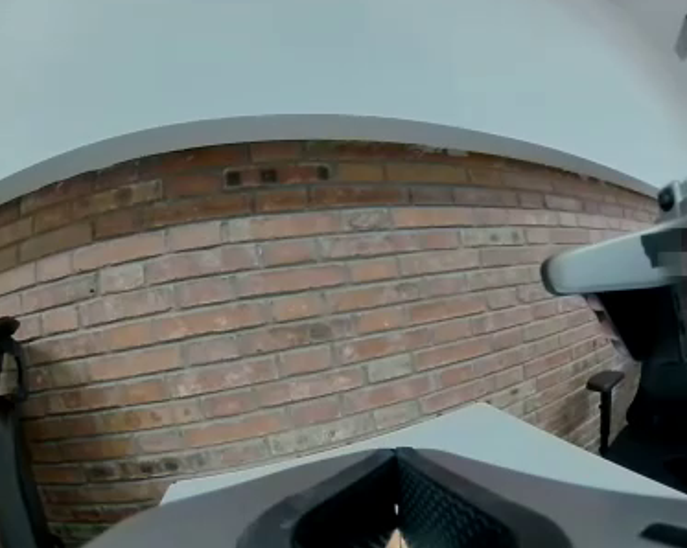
<question>how far between the spot at pixel (172, 179) and the spot at pixel (564, 89)
(Unit: m)</question>
<answer>1.056m</answer>
<question>Along the viewing direction, how far away is the spot at pixel (172, 179) (m)?</question>
<answer>0.540m</answer>
<question>If you measured straight from the spot at pixel (470, 100) to the spot at pixel (612, 328) with a ruler, what would you get (m)?</question>
<answer>0.599m</answer>
<question>the depth at the spot at pixel (470, 100) (m)?</question>
<answer>0.539m</answer>
